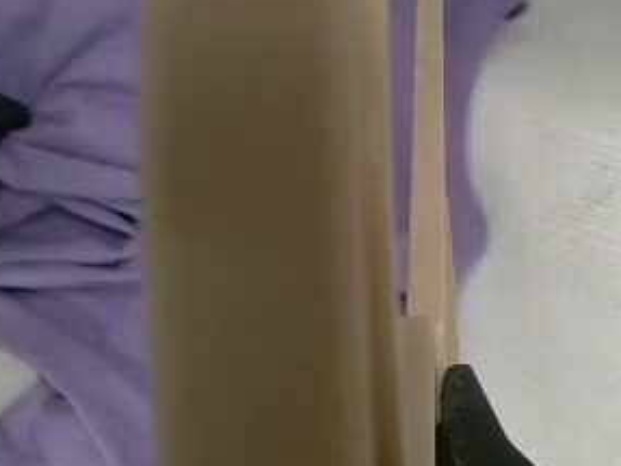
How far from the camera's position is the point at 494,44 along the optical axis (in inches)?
14.45

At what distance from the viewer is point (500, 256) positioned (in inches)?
13.92

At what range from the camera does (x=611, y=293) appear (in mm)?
337

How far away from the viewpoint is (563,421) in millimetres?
336

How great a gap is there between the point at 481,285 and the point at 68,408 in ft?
0.60

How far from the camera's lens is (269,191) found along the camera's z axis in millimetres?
44

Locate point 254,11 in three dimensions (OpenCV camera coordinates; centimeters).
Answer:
(-0.3, -1.1, 4.5)

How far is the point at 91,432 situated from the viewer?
0.37m

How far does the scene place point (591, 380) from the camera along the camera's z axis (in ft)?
1.10

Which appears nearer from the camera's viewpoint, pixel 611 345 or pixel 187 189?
pixel 187 189

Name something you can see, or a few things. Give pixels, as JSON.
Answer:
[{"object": "hanger", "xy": [247, 180]}]

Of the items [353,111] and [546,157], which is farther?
[546,157]

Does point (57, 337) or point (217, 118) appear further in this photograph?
point (57, 337)

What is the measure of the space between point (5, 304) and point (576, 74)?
264mm

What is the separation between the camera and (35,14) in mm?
400

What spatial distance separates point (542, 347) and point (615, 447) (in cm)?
5.0

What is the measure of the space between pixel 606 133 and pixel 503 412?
0.12m

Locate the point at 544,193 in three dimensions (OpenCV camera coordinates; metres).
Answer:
(0.098, -0.017, 0.352)
